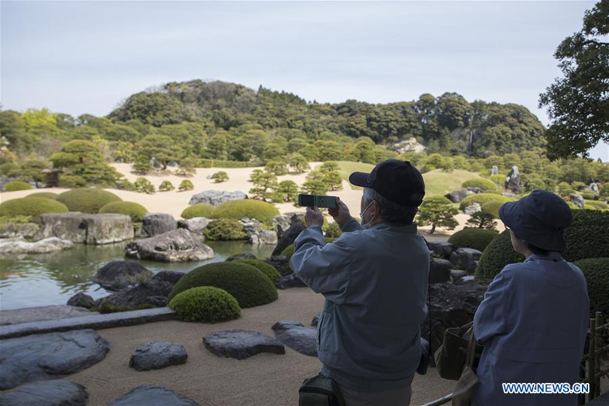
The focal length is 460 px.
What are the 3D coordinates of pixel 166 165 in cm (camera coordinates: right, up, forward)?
(-946, 258, 3158)

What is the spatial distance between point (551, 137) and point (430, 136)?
4104 centimetres

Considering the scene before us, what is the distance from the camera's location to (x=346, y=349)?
5.33 feet

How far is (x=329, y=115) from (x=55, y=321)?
47164 mm

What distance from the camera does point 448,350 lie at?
1.84 meters

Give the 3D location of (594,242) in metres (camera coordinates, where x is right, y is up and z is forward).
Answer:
(3.16, -0.43, 5.00)

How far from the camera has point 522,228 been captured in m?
1.68

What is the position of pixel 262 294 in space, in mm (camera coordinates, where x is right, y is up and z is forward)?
(-595, -1289, 6465)

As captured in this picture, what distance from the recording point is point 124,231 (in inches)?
622

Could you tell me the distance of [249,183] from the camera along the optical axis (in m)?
27.3

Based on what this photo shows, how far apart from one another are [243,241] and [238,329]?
38.3ft

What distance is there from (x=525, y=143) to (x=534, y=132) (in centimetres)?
327

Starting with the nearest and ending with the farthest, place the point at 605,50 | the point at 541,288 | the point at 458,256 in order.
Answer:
the point at 541,288
the point at 605,50
the point at 458,256

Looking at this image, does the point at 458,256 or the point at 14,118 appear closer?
the point at 458,256

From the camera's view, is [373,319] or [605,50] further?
[605,50]

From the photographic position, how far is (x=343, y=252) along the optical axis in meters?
1.59

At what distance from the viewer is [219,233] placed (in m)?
16.8

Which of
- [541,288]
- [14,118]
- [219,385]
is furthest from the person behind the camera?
[14,118]

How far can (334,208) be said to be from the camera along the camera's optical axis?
72.9 inches

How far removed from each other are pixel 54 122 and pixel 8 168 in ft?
61.4

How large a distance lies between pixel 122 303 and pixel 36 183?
2171cm

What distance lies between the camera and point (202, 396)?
347cm

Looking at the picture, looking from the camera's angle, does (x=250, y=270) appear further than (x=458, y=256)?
No
